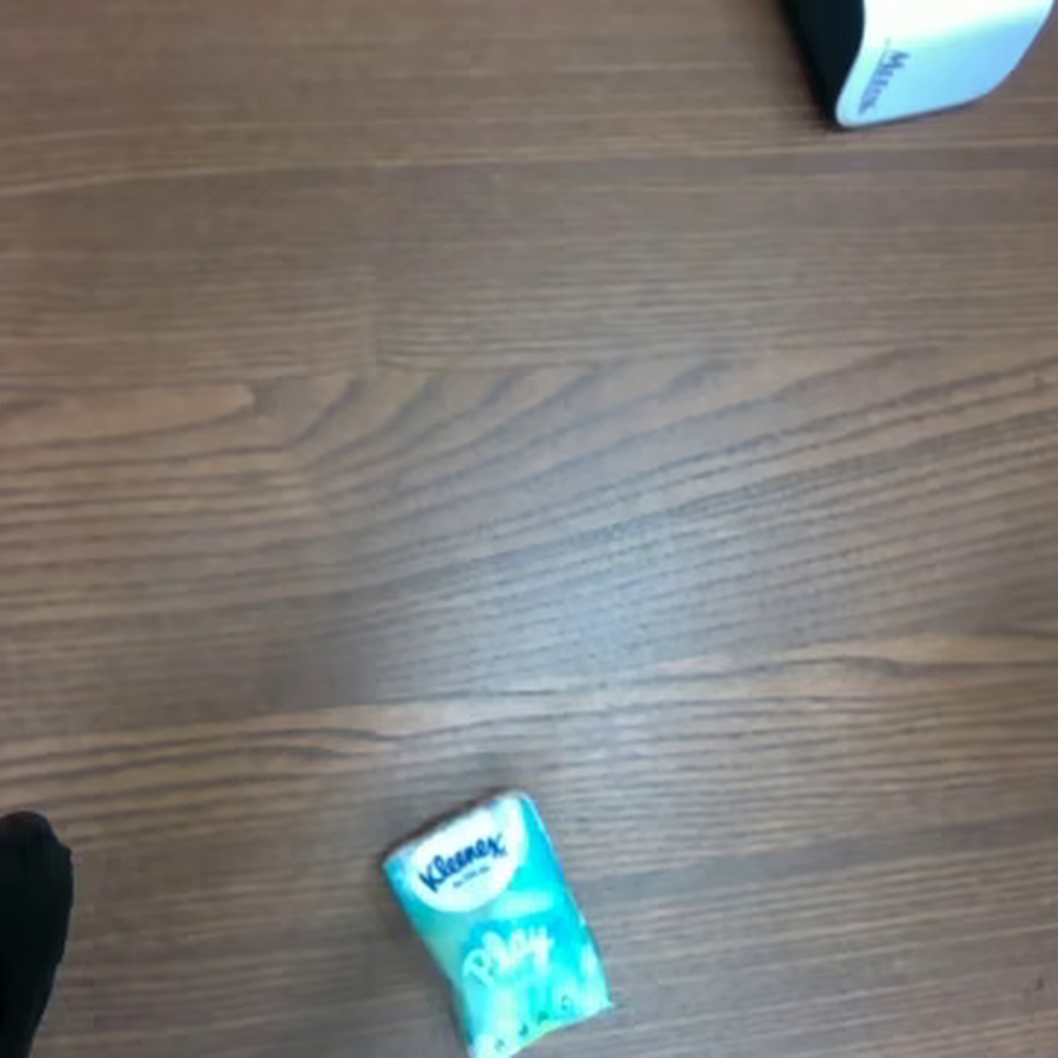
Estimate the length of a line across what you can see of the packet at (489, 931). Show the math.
Real span ~ 4.6 cm
Edges: (435, 957), (568, 894)
Span in pixels = sqrt((568 - 435)**2 + (957 - 894)**2) = 147 px
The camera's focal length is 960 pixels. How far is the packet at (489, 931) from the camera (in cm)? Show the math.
Distance = focal length * real span / span in pixels = 960 * 4.6 / 147 = 30.0 cm
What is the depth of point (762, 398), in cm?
38.6
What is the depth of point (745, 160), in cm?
40.7
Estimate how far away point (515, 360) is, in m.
0.37
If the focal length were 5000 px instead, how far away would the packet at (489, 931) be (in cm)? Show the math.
Distance = focal length * real span / span in pixels = 5000 * 4.6 / 147 = 156.5 cm
